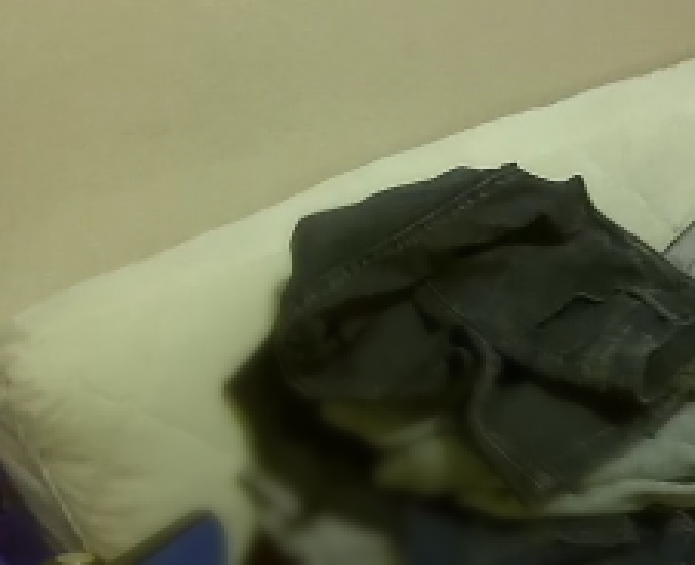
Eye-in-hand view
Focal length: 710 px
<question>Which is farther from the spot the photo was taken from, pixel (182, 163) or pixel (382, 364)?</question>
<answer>pixel (182, 163)</answer>
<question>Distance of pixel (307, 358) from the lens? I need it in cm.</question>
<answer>55.5cm</answer>
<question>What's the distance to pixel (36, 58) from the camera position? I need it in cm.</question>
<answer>60.9cm</answer>
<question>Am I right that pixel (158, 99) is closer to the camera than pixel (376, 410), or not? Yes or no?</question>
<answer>no</answer>
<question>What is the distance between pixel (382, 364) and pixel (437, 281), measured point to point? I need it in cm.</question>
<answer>8.4cm</answer>
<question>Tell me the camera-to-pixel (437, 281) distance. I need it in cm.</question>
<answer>56.6cm</answer>
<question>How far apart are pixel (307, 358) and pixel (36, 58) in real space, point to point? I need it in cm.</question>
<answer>39.0cm</answer>
